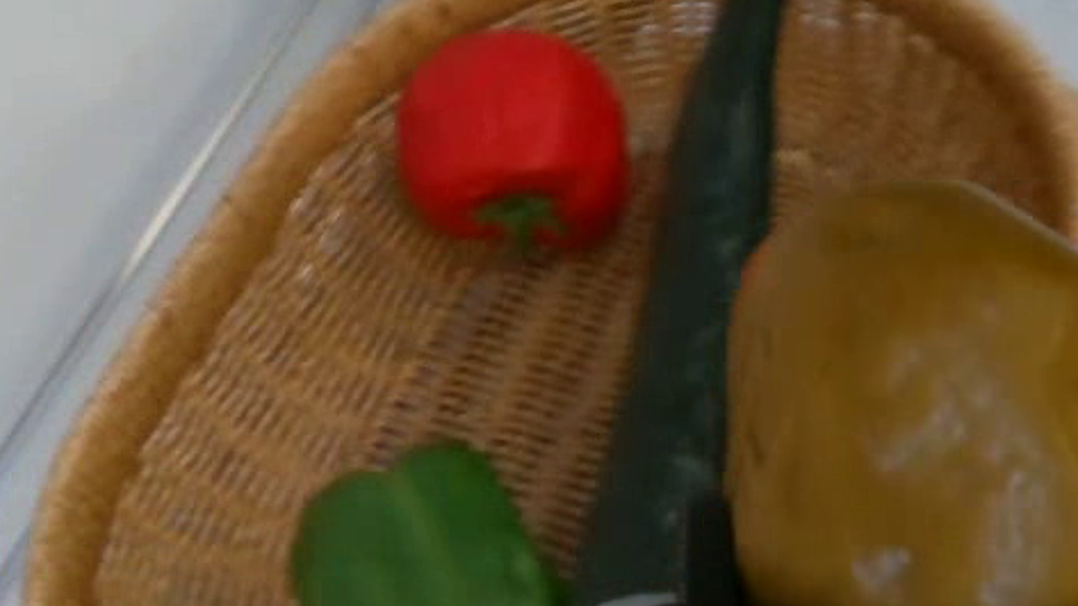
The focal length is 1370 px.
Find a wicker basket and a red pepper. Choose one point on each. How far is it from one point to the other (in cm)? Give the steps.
Wicker basket: pixel (188, 392), depth ≈ 42.3 cm
Red pepper: pixel (516, 137), depth ≈ 44.1 cm
Gap in the image plane ≈ 12.7 cm
Depth gap = 44.1 − 42.3 = 1.8 cm
Straight-line distance = √(gap in the image plane² + depth gap²) = √(12.7² + 1.8²) = 12.8 cm
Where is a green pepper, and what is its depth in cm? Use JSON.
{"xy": [415, 582], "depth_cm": 35.9}
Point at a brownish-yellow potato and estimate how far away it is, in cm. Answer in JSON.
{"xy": [949, 475], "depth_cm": 14.5}
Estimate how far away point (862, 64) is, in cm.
48.3
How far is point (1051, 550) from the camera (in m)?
0.145
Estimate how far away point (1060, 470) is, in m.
0.146
